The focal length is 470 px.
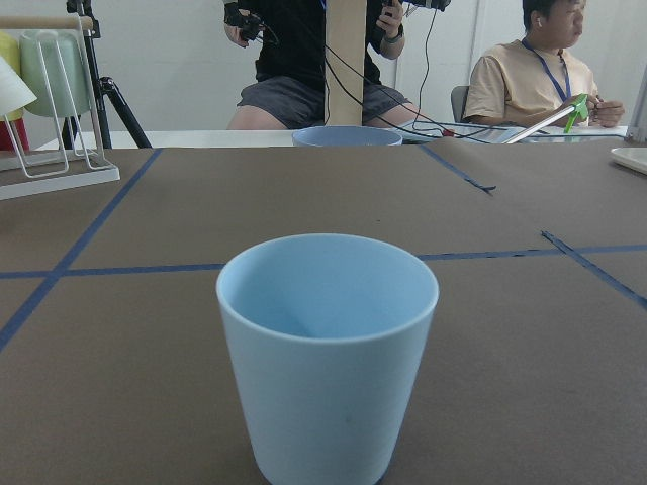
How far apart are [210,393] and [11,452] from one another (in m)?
0.085

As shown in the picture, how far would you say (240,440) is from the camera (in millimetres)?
206

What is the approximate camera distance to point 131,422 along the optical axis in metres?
0.214

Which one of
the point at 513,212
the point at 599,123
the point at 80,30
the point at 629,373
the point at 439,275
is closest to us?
the point at 629,373

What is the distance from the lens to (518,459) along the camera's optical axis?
0.198 meters

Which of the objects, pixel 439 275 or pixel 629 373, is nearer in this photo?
pixel 629 373

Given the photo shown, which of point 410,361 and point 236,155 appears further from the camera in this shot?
point 236,155

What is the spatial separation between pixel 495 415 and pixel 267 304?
12.1cm

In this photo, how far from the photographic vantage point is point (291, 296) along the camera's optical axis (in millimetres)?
201

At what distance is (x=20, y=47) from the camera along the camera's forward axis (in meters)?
0.502

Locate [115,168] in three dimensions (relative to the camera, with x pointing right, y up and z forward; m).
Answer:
(-0.245, 0.091, 0.553)

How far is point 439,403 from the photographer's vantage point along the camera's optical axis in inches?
8.95

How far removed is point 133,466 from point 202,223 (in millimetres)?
268

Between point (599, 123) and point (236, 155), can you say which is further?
point (599, 123)

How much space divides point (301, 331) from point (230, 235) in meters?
0.221

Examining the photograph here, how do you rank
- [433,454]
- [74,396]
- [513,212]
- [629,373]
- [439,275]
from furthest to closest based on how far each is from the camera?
1. [513,212]
2. [439,275]
3. [629,373]
4. [74,396]
5. [433,454]

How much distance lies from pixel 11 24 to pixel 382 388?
1.821 ft

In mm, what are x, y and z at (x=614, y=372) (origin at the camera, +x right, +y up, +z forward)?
(155, -68, 250)

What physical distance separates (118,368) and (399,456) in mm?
151

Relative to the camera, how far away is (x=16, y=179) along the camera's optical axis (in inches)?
21.42

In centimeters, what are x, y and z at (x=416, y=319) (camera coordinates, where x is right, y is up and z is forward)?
(2.8, -2.3, 14.3)

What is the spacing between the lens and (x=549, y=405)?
0.227 meters

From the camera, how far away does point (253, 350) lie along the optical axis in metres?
0.144
